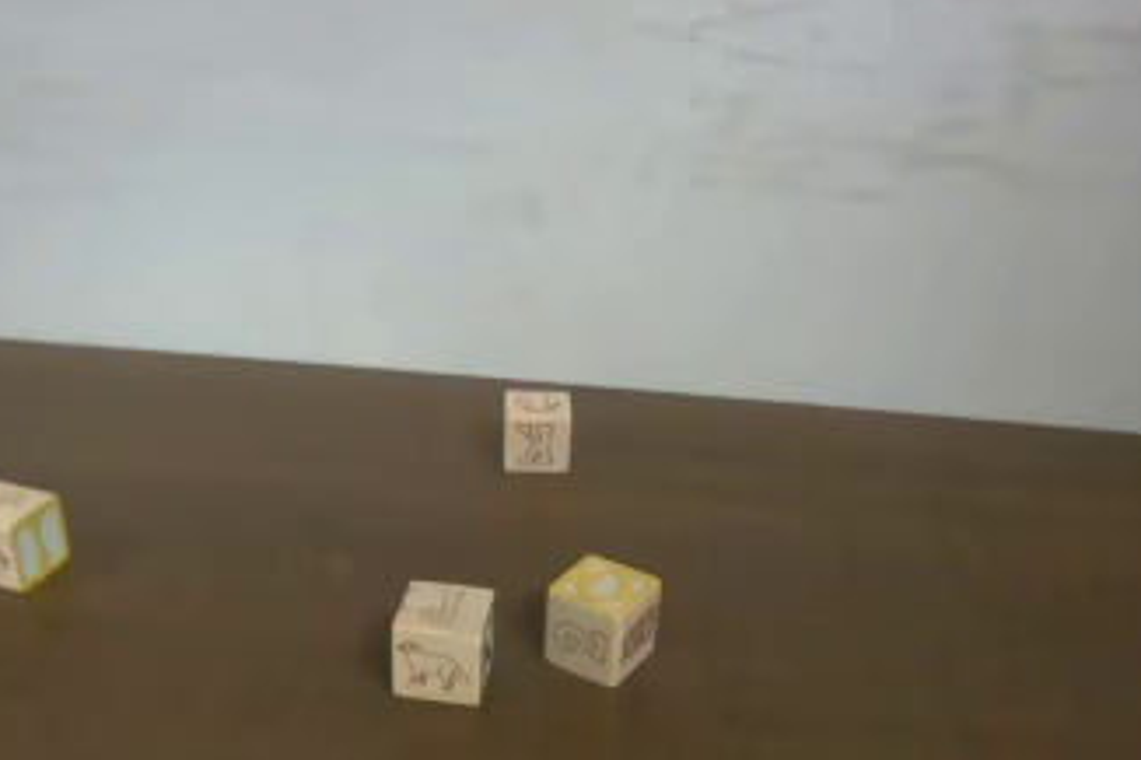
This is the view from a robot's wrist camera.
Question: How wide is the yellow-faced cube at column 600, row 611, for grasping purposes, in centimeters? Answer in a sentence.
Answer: The yellow-faced cube at column 600, row 611 has a width of 4.0 centimeters.

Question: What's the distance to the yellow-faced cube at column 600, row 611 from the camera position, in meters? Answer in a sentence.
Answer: The yellow-faced cube at column 600, row 611 sits 0.389 meters from the camera.

